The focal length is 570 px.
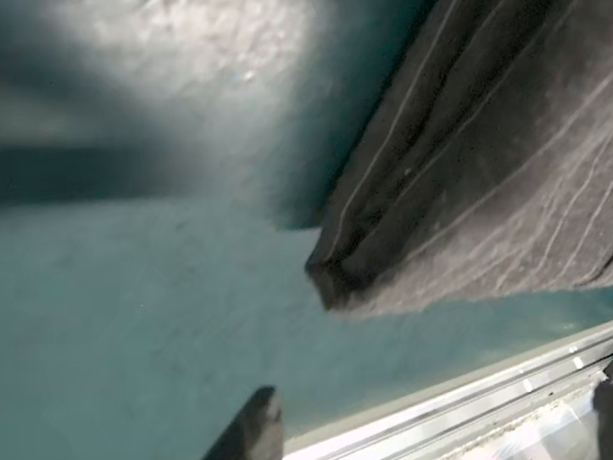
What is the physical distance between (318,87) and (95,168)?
0.04 m

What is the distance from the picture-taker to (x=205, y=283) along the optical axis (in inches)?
5.39

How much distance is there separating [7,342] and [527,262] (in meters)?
0.12

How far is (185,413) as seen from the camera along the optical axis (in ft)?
0.57

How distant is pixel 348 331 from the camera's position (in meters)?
0.18

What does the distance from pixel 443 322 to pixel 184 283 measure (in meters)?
0.11

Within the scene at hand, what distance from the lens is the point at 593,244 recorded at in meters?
0.16

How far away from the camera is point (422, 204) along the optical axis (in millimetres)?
116

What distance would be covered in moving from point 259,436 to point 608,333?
32.4 cm

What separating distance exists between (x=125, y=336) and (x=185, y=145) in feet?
0.16

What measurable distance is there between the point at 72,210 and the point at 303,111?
41 millimetres

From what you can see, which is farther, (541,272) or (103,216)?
(541,272)

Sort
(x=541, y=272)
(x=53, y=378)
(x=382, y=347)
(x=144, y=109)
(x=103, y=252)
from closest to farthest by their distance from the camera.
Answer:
1. (x=144, y=109)
2. (x=103, y=252)
3. (x=53, y=378)
4. (x=541, y=272)
5. (x=382, y=347)

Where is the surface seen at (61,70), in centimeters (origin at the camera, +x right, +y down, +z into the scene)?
(-3.3, -2.2, 8.7)

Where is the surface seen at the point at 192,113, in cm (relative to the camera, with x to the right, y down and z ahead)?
(-1.8, -1.9, 10.1)

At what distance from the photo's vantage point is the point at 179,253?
0.415 ft

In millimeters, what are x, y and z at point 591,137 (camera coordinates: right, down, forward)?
(52, -15, 96)

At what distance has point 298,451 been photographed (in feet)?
0.76

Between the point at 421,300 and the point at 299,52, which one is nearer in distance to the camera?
the point at 299,52

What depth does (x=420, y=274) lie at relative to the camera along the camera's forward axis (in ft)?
0.42

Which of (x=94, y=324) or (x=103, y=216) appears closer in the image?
(x=103, y=216)

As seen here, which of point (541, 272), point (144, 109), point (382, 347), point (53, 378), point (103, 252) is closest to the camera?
point (144, 109)

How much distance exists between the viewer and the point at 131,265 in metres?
0.12
